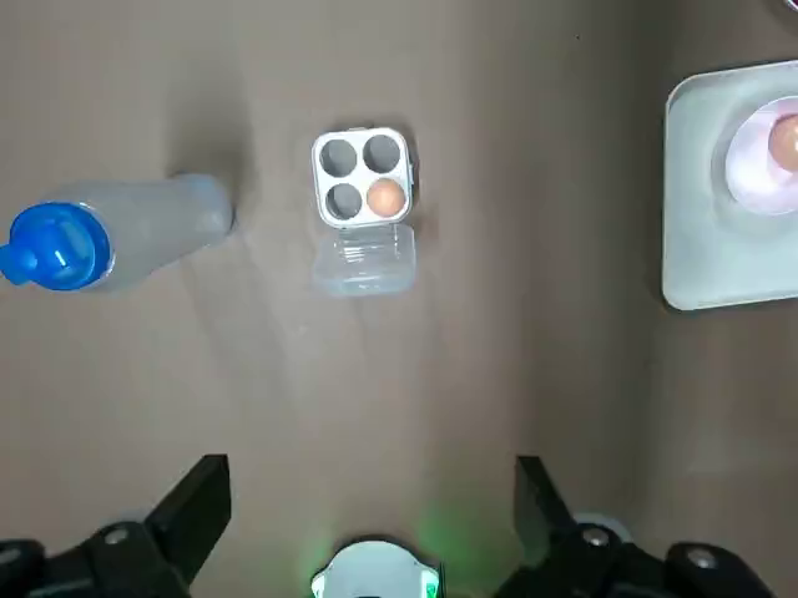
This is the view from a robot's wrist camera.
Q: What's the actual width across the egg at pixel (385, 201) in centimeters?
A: Approx. 3.9 cm
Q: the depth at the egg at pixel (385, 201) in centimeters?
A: Approx. 52.0 cm
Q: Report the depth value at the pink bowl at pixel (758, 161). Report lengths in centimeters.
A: Approx. 53.9 cm
